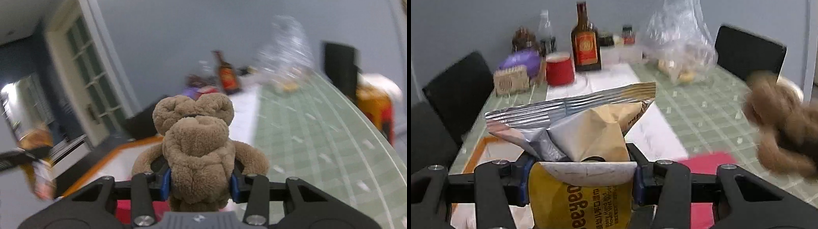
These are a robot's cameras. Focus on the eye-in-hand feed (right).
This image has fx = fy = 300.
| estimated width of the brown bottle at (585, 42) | 92 mm |
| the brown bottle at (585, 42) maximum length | 248 mm |
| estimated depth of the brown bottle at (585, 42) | 1020 mm |
